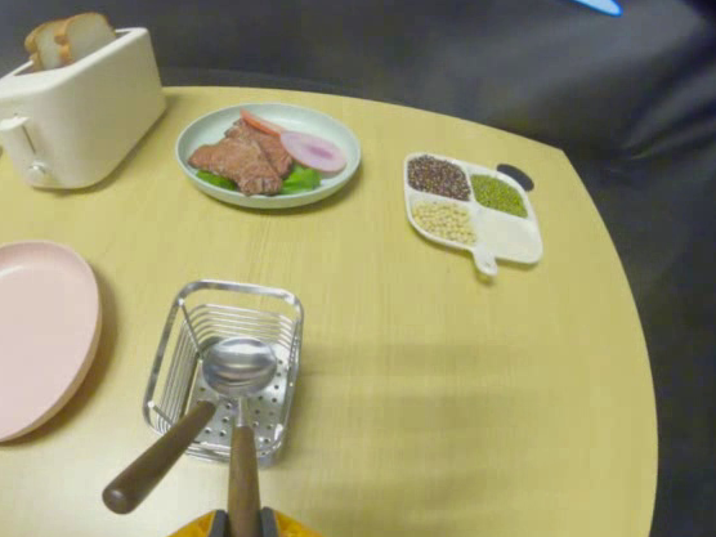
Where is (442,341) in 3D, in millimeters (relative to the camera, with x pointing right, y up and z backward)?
(76, -70, -363)

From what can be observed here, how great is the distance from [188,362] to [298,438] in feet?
0.338

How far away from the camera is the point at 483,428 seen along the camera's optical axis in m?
0.316

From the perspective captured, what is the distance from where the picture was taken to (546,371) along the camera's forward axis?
1.201ft

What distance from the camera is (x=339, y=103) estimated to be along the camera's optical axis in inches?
24.11

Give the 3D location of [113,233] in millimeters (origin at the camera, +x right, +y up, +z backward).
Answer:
(-243, 51, -380)

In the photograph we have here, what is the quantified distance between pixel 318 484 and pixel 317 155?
39.1 centimetres

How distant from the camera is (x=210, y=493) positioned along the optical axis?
0.785 ft

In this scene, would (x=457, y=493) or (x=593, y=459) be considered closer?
(x=457, y=493)

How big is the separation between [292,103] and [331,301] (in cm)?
39.8

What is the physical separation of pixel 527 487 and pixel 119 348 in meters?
0.371

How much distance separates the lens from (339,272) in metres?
0.391

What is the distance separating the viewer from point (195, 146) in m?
0.464

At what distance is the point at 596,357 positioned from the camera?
39.2 centimetres

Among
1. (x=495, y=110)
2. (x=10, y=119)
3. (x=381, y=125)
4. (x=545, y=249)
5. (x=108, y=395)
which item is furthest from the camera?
(x=495, y=110)

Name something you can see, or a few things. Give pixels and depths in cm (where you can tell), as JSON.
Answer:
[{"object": "empty pink plate", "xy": [5, 339], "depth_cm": 27.4}, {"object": "wire cutlery holder", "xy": [226, 383]}, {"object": "fork", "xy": [162, 461], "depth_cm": 12.2}, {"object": "toaster", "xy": [75, 111], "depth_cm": 32.7}, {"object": "round counter", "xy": [444, 411], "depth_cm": 31.9}, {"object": "wooden spoon", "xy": [241, 439]}]

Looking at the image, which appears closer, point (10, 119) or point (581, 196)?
point (10, 119)

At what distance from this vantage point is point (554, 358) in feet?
1.239
